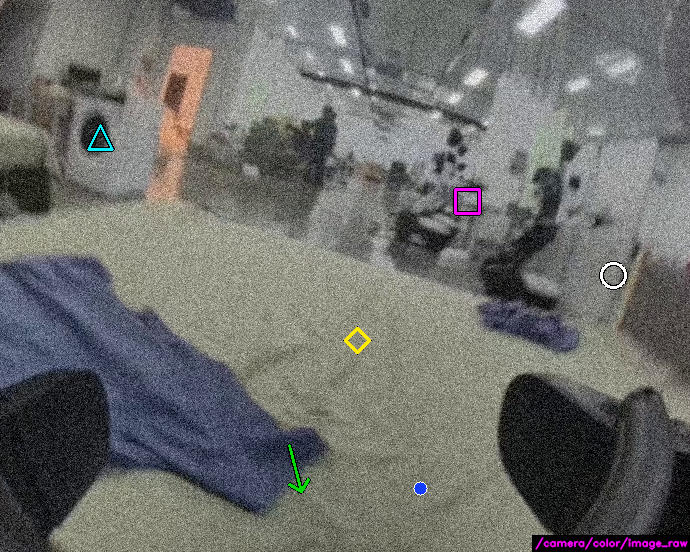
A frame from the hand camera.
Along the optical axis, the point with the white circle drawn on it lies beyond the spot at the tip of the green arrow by 88.0 inches.
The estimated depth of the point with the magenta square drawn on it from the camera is 159.3 inches.
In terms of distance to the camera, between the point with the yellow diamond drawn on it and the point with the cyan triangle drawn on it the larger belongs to the point with the cyan triangle drawn on it.
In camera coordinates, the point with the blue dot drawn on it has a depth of 14.4 inches.
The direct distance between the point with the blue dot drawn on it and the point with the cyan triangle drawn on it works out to 118.1 inches.
